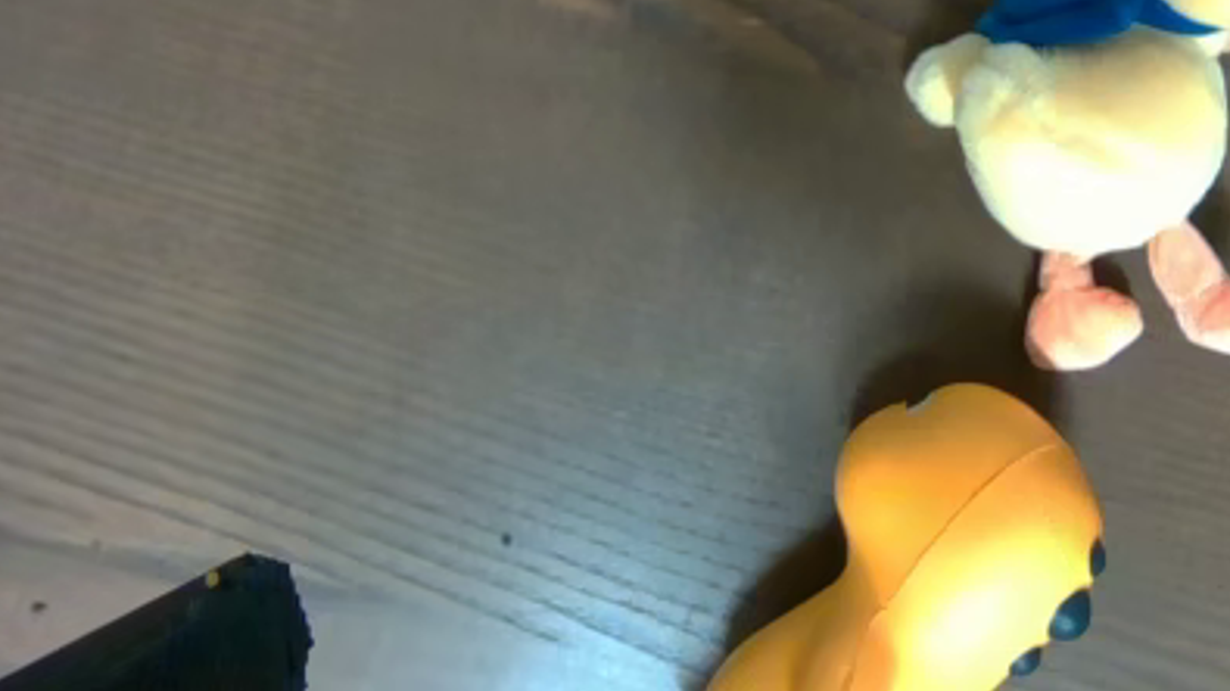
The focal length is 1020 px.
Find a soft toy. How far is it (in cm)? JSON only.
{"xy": [1078, 94], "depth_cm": 23.9}
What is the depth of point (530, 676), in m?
0.29
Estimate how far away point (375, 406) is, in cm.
29.4
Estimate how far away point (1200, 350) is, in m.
0.30
